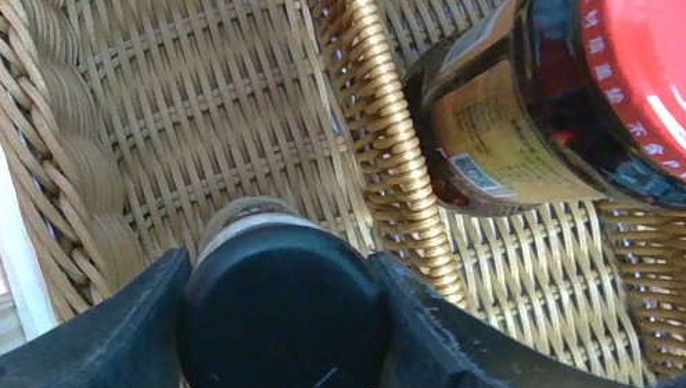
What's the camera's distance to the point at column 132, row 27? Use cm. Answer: 21.0
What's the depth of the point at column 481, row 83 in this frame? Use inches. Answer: 6.0
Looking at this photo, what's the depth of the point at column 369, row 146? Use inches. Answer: 8.0
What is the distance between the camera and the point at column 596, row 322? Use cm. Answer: 23.8
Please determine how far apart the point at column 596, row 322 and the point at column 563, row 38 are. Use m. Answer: 0.158
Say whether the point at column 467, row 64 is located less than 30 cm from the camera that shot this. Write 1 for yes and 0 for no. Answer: 1
